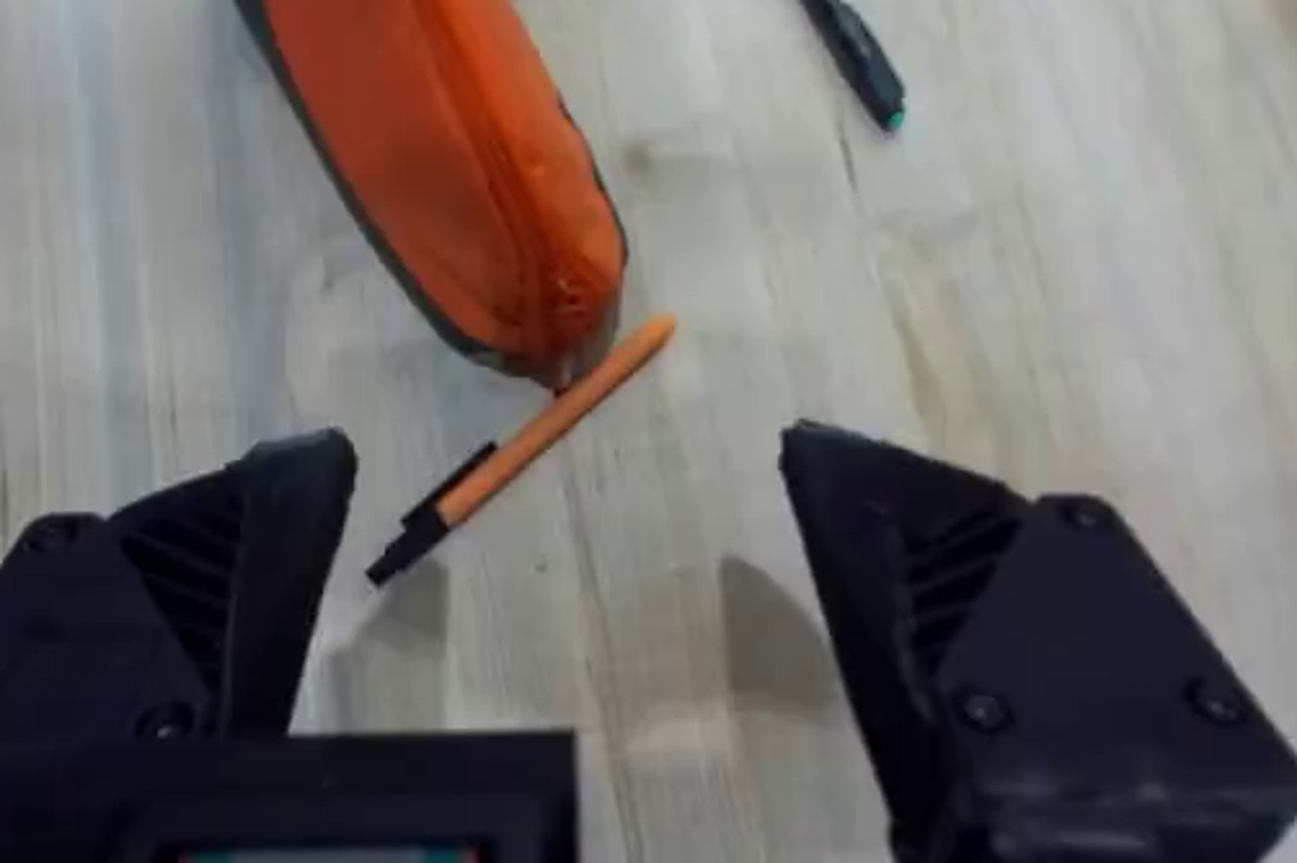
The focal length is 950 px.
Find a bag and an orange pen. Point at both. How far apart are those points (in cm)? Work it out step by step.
Bag: pixel (422, 143), depth ≈ 29.3 cm
Orange pen: pixel (530, 440), depth ≈ 34.2 cm
Offset across the image ≈ 10.0 cm
Depth offset = 34.2 - 29.3 = 4.9 cm
Total distance = √(offset across the image² + depth offset²) = √(10.0² + 4.9²) = 11.1 cm
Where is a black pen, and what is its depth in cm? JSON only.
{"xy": [835, 27], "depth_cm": 38.7}
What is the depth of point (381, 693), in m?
0.327
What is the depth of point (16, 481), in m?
0.341
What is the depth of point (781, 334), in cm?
36.1
